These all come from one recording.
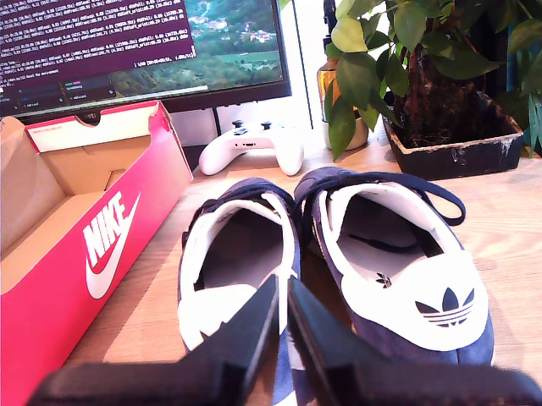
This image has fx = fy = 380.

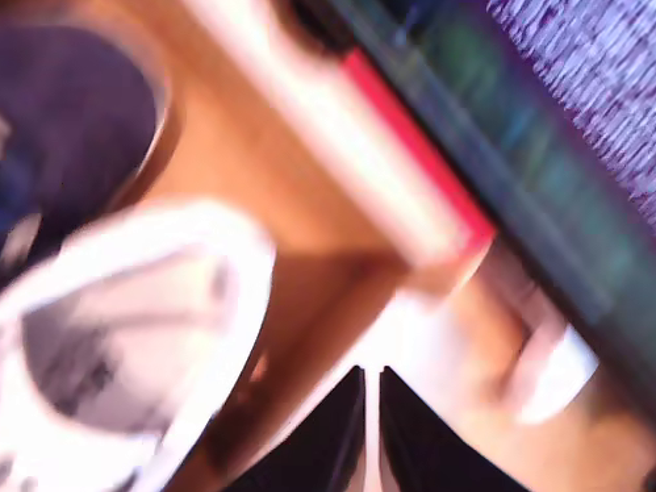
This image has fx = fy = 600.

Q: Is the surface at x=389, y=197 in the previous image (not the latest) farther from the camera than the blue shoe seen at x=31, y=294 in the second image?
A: yes
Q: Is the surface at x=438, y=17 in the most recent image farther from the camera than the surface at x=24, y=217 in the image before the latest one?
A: no
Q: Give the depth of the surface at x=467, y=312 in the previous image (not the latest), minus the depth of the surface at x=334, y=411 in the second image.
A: 7.4 cm
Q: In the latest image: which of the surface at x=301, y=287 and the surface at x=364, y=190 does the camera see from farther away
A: the surface at x=301, y=287
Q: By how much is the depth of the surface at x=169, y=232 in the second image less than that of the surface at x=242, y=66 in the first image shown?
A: 23.8 cm
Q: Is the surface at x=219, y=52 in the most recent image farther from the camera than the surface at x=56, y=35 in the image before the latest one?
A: no
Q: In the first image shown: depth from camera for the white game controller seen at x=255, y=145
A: 54.1 cm
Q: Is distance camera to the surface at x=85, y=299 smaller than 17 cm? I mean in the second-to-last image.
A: no
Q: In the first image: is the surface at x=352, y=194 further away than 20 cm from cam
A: yes
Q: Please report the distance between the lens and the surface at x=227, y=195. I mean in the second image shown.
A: 30.5 cm
